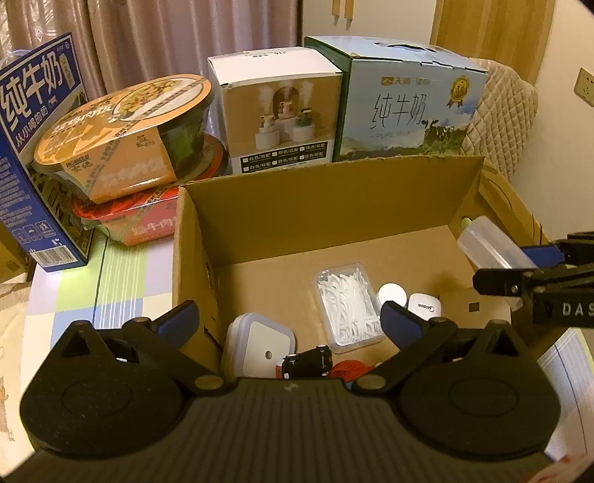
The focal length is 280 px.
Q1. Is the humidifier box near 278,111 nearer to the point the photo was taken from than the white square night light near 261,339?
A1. no

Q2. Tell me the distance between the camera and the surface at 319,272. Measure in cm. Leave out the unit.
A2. 28.1

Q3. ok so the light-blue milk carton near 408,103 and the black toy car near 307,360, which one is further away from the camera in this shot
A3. light-blue milk carton

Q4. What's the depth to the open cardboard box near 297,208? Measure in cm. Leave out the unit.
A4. 26.2

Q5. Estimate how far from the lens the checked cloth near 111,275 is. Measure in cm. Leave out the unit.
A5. 30.1

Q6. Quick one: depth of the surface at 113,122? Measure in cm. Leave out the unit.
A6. 20.3

